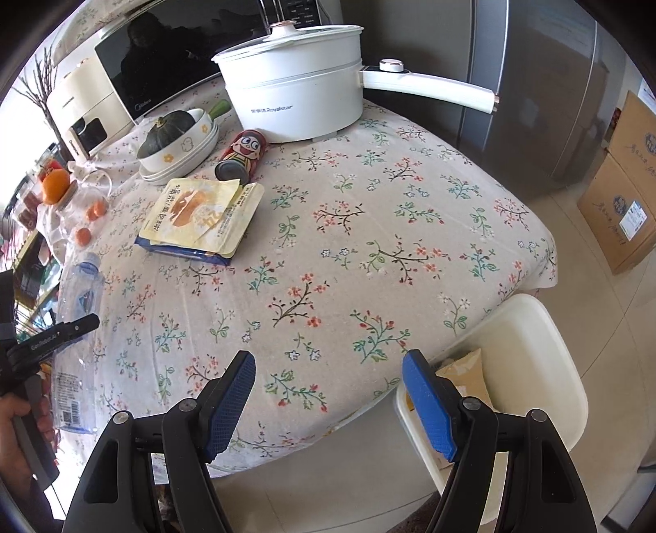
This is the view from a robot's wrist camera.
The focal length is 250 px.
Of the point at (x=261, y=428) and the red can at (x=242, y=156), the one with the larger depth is the red can at (x=242, y=156).
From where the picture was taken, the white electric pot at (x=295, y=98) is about 266 mm away.
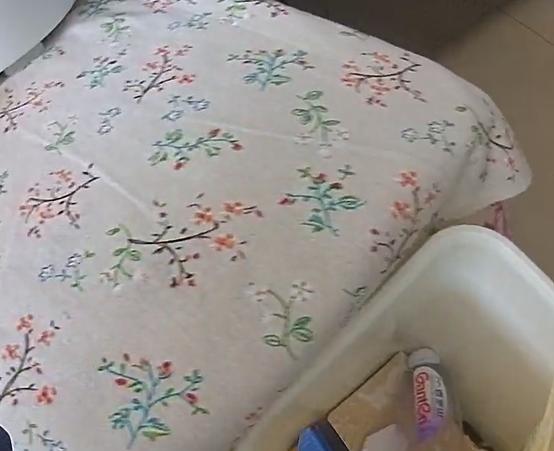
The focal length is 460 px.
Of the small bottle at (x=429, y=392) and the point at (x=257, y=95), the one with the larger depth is the small bottle at (x=429, y=392).
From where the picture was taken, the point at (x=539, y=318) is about 269 mm away.
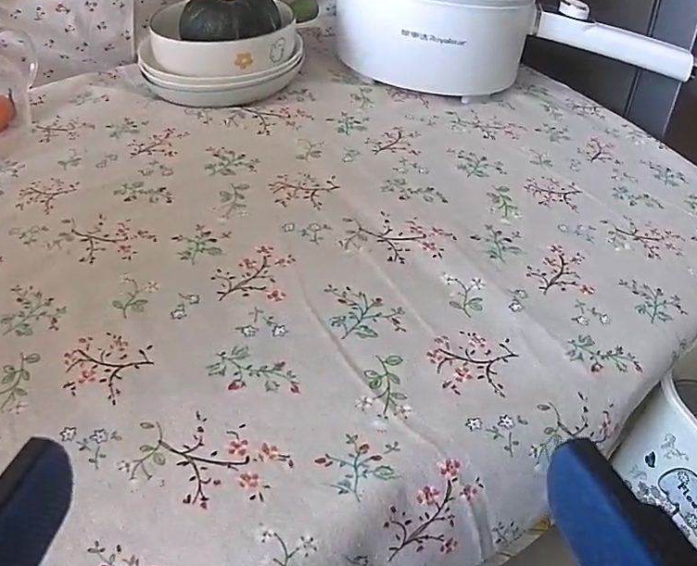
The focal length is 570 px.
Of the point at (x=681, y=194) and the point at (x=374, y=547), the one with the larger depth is the point at (x=681, y=194).
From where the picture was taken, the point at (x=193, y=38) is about 494 mm away.
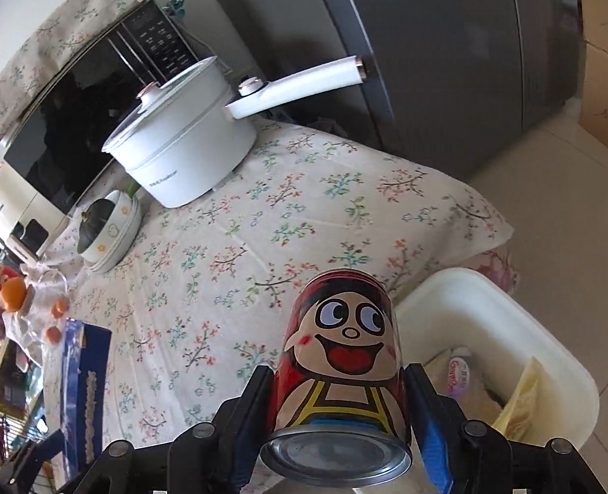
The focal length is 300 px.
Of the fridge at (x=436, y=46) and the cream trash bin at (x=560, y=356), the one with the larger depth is the fridge.
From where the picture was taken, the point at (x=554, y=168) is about 562 mm away.
